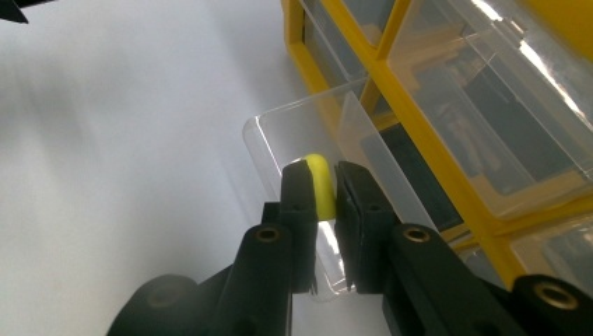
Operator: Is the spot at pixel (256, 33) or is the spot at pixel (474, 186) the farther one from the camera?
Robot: the spot at pixel (256, 33)
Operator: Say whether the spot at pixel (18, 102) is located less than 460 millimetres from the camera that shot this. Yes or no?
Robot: yes
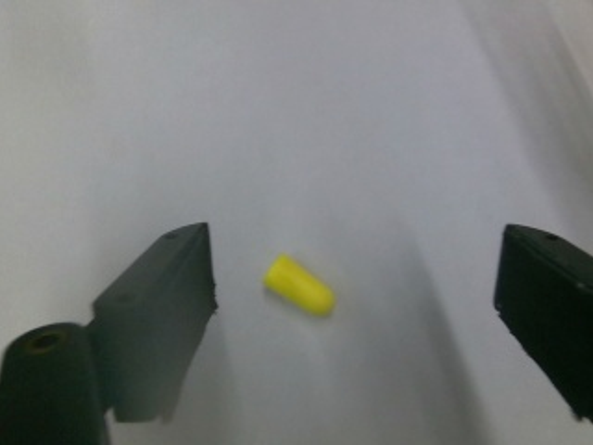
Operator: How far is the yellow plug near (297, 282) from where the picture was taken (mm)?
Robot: 136 millimetres
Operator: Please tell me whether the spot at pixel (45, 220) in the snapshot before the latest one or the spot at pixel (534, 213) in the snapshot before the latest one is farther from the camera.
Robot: the spot at pixel (45, 220) in the snapshot before the latest one
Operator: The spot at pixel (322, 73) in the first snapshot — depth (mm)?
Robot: 303 millimetres
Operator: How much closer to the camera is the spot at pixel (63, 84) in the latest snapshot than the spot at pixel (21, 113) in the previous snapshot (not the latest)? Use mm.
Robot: 128 millimetres
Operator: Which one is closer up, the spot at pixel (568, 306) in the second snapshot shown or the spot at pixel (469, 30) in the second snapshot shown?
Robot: the spot at pixel (568, 306) in the second snapshot shown
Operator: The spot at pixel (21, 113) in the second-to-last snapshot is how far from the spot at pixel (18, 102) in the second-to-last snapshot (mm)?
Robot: 15 millimetres
